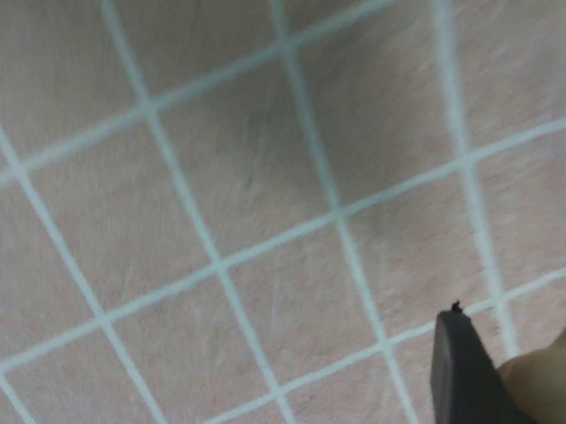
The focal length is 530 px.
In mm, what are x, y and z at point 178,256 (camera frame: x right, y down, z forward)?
(-32, 14, 169)

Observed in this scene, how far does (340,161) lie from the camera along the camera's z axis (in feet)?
0.527

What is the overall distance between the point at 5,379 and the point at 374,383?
12.4 centimetres

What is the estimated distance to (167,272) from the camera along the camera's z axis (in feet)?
0.560

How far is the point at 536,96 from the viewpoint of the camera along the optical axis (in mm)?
156

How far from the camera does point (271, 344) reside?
0.591 feet

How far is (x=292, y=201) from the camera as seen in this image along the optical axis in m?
0.164

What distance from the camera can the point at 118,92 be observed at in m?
0.152

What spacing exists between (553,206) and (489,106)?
0.134ft

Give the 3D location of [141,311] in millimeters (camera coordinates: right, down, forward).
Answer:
(-46, 32, 174)

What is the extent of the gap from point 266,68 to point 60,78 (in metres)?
0.056

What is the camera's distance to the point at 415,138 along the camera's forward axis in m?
0.159

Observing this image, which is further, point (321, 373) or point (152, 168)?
point (321, 373)

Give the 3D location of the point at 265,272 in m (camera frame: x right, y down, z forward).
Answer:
(-0.006, 0.020, 0.172)

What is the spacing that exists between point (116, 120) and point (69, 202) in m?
0.029

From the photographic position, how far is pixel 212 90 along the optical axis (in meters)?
0.153

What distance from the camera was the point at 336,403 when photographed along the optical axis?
0.188 m

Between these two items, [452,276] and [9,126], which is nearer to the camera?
[9,126]

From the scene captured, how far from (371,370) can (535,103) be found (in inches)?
4.02

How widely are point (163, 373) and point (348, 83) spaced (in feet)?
0.369

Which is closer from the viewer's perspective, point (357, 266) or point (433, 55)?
point (433, 55)
